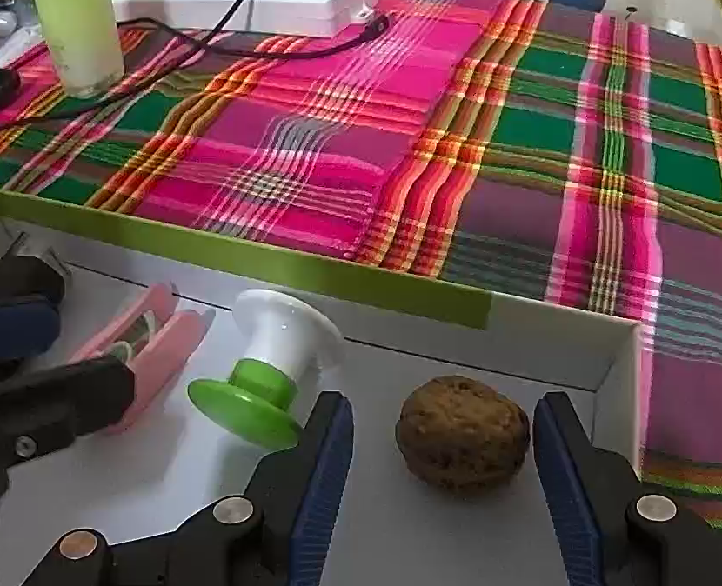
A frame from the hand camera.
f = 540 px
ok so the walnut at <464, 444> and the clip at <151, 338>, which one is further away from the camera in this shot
clip
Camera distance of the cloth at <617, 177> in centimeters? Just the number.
20.3
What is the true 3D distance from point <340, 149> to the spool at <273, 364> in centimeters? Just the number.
12.3
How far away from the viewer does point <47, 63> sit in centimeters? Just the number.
34.3
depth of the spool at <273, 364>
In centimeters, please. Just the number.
12.9
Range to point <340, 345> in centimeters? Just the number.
13.9
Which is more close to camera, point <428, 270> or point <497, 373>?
point <497, 373>
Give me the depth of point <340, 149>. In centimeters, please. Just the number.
22.3
